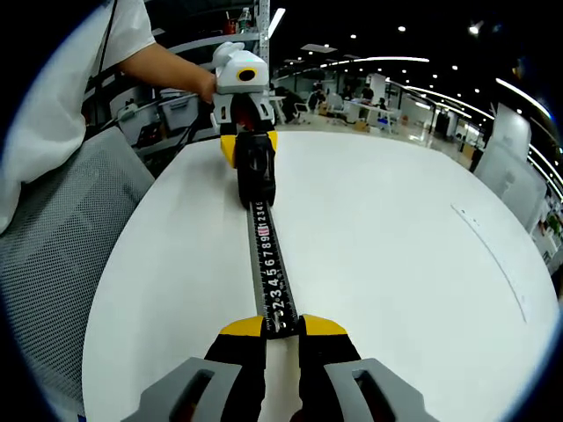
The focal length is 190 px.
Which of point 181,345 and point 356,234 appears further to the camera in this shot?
point 356,234

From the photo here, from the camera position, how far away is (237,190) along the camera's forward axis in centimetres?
28.2

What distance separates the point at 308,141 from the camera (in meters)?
0.487

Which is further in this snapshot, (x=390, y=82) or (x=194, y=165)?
(x=390, y=82)

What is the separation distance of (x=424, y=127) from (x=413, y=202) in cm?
575.3

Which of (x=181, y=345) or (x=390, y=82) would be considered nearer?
(x=181, y=345)

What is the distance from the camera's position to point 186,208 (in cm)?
24.3

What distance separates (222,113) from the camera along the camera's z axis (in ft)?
0.802

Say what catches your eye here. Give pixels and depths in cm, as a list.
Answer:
- blade (266, 263): 15.7 cm

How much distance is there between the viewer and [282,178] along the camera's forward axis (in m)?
0.312

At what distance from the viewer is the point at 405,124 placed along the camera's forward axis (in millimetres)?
4001

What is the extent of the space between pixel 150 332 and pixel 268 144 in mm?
239

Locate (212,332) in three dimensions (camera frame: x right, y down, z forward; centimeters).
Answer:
(-5.4, 8.4, 11.7)

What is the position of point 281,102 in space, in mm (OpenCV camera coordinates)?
(-40, -2841, 3742)

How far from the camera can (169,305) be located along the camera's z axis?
12.9 centimetres

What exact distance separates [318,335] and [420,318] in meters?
0.113

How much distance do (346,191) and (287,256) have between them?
15.7 centimetres

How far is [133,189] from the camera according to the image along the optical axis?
27.1 cm
